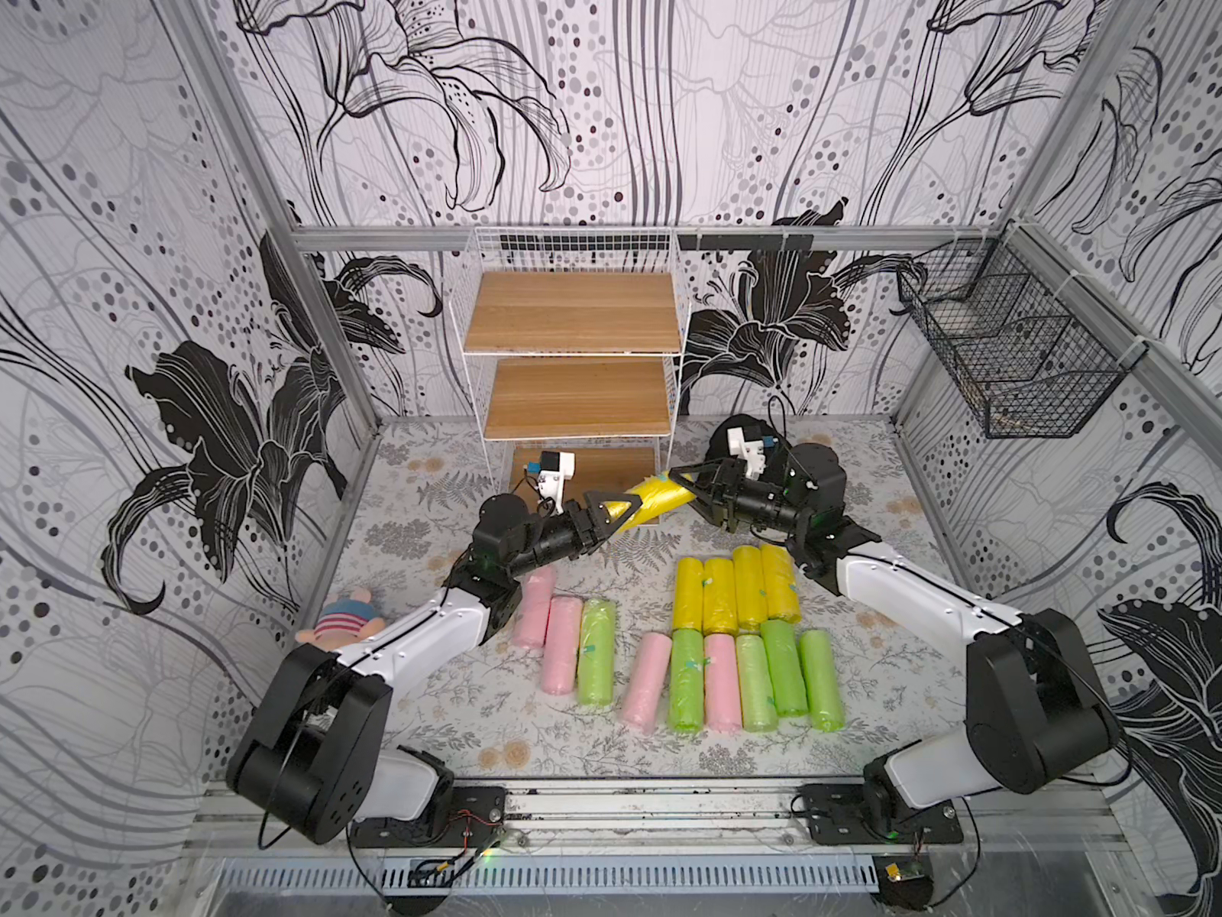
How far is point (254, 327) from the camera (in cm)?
87.0
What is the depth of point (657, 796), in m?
0.78
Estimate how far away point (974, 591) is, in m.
1.02
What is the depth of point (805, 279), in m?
1.03
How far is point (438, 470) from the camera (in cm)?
115.2
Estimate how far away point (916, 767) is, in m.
0.61
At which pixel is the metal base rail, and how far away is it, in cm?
(719, 838), 74.2 cm
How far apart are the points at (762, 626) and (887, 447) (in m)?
0.54
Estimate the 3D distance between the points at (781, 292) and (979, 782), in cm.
82.1
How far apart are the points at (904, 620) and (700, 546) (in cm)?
49.4
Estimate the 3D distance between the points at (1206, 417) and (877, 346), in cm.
58.5
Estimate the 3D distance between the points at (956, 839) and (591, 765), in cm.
48.9
